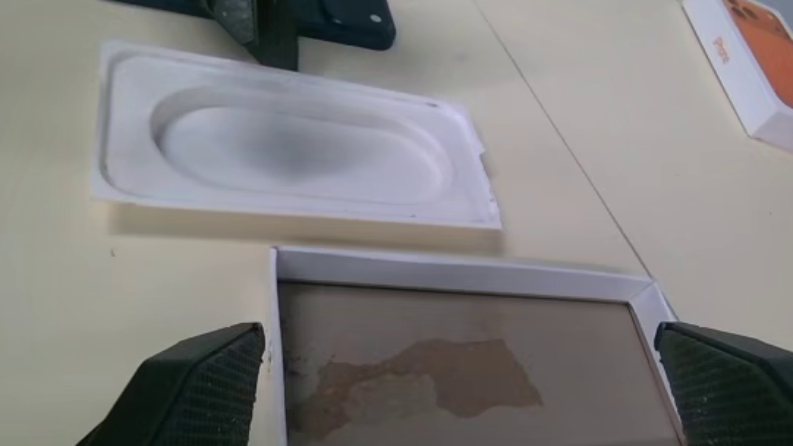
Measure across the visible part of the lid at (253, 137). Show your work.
Real size ≈ 17.3 cm
Endpoints: (101, 120), (481, 163)
Size in pixels = sqrt((481 - 101)^2 + (163 - 120)^2) = 382 px
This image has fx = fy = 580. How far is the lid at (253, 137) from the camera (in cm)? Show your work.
Distance = focal length * real size / size in pixels = 580 * 17.3 / 382 = 26.3 cm
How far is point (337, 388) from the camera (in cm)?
20.4
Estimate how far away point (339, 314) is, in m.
0.220
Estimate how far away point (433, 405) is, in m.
0.215
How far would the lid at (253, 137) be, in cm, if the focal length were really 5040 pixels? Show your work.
Distance = focal length * real size / size in pixels = 5040 * 17.3 / 382 = 228.3 cm
